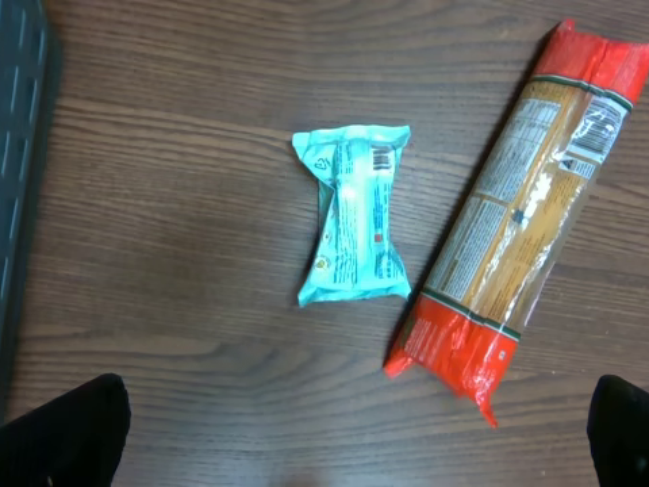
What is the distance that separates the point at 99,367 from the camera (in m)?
0.33

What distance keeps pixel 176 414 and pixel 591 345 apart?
333mm

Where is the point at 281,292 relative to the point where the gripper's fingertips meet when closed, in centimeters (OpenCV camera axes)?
(-3.7, 0.3, 23.9)

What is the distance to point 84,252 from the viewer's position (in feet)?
1.07

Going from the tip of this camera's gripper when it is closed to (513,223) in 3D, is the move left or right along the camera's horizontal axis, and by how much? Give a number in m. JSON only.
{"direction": "right", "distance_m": 0.126}

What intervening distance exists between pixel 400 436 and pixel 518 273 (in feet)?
0.52

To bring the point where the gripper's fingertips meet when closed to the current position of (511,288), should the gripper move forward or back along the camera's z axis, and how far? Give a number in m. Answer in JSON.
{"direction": "forward", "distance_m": 0.196}

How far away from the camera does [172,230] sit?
0.33 m

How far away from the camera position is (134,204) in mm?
327

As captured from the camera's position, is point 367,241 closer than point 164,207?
Yes

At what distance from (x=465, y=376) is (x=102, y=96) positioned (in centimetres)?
32.3

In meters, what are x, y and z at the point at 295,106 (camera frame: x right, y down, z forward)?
(-0.021, -0.103, 0.332)

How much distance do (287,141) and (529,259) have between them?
0.634 feet

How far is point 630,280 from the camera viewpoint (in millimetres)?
349

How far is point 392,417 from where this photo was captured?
34.0 cm

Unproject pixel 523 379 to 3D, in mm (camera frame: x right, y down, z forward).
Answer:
(162, 110, 345)

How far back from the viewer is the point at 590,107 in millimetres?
292

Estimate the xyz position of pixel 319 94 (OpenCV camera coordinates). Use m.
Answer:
(-0.003, -0.113, 0.333)

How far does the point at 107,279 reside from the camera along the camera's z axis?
32.7 cm

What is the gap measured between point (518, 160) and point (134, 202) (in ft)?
0.91

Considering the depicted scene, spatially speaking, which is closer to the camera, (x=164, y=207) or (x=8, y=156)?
(x=8, y=156)

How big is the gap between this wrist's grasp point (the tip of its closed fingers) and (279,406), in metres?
0.26

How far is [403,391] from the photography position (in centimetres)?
34.0

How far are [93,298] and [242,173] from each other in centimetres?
14.0

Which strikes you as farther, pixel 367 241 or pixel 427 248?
pixel 427 248
